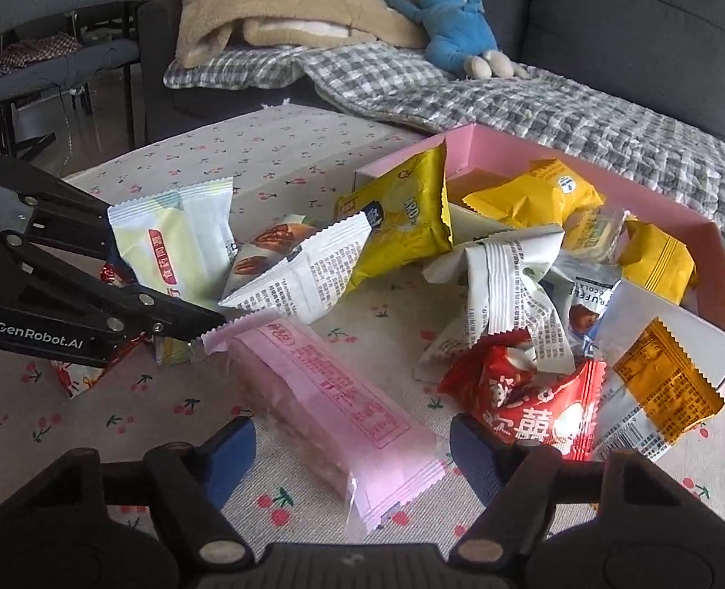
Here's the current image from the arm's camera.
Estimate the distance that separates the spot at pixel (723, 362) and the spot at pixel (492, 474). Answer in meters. 0.178 m.
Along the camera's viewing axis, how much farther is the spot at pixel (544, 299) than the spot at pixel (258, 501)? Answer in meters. 0.053 m.
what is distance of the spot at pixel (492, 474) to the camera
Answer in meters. 0.095 m.
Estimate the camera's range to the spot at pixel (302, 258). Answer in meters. 0.191 m.
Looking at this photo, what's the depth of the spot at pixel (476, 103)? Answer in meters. 0.468 m.
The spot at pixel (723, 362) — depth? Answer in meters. 0.170 m.
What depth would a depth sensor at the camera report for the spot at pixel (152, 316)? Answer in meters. 0.162 m.
